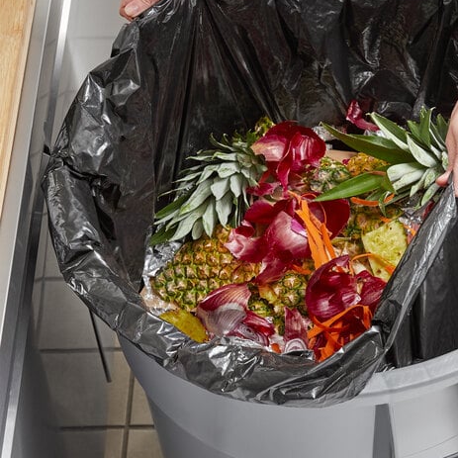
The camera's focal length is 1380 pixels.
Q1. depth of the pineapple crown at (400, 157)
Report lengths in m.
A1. 1.48 meters.

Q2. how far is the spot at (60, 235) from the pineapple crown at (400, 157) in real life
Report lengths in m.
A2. 0.39 meters.

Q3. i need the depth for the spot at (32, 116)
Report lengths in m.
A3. 1.36 meters.

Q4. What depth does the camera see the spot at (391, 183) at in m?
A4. 1.45 meters.

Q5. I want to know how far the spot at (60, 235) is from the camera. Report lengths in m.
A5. 1.28 meters.

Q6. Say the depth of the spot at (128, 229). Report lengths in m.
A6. 1.45 meters.

